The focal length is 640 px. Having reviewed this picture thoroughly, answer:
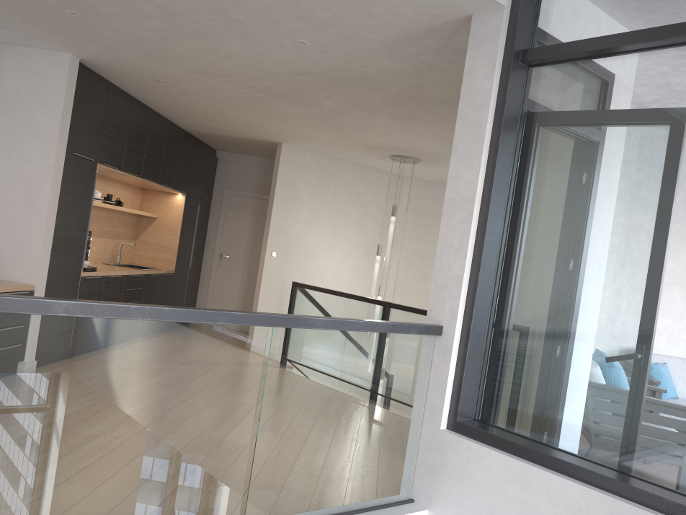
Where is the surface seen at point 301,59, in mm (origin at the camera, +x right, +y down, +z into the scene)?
(-292, -1397, 4526)

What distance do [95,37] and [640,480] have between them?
454 centimetres

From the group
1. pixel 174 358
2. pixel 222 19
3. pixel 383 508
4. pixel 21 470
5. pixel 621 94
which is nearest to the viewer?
pixel 21 470

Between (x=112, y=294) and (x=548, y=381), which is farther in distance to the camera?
(x=112, y=294)

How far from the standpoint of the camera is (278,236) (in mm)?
8320

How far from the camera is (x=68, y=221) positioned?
5710mm

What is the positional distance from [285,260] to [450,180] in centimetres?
535

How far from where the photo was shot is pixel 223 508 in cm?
249

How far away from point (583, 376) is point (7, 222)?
185 inches

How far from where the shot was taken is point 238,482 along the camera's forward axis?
99.2 inches

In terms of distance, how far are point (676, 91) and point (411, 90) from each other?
8.13 ft

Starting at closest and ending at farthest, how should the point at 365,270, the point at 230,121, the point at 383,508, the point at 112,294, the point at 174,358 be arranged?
the point at 174,358 → the point at 383,508 → the point at 112,294 → the point at 230,121 → the point at 365,270

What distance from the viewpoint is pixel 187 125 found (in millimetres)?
8044

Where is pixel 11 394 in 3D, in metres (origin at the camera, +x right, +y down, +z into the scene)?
(-1.01, 0.42, 1.95)

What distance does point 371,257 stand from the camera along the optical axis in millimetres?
9421

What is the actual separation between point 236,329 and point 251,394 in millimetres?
280

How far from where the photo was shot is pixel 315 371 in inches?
107

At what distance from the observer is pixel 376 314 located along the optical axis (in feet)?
20.7

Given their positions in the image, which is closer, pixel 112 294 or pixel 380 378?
pixel 380 378

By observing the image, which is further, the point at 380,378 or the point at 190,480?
the point at 380,378

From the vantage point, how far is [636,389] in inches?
103

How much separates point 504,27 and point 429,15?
0.44m

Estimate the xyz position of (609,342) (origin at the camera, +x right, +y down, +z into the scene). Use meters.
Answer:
(1.14, 0.37, 2.72)
